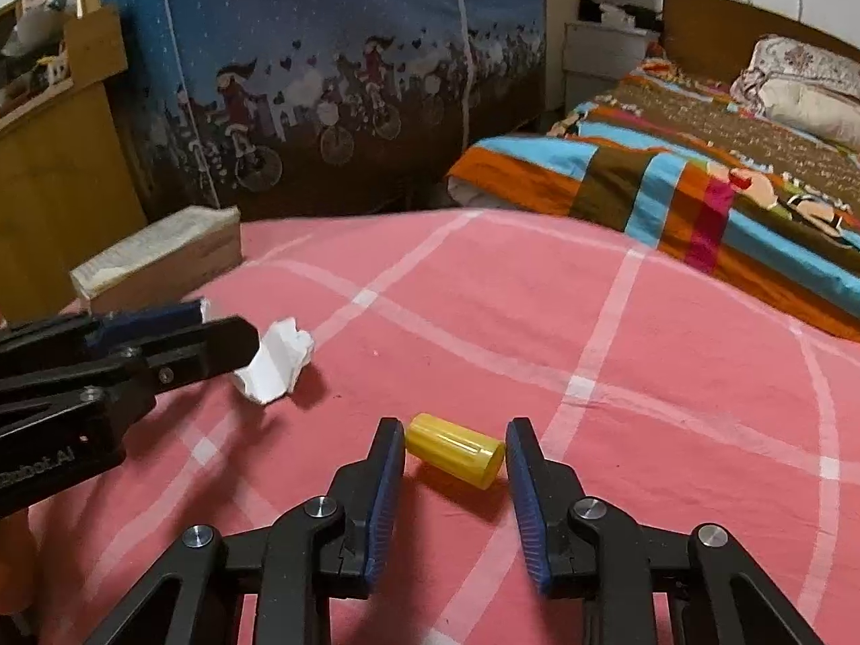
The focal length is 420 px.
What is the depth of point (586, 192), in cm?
48.4
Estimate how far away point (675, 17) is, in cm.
148.2
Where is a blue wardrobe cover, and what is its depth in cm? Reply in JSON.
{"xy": [331, 28], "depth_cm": 66.7}
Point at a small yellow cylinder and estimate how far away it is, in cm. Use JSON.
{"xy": [453, 458], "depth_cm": 11.4}
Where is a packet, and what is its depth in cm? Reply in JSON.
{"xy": [275, 365], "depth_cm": 14.8}
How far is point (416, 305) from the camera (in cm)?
18.7
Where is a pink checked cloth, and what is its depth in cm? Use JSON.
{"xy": [653, 357], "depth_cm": 14.8}
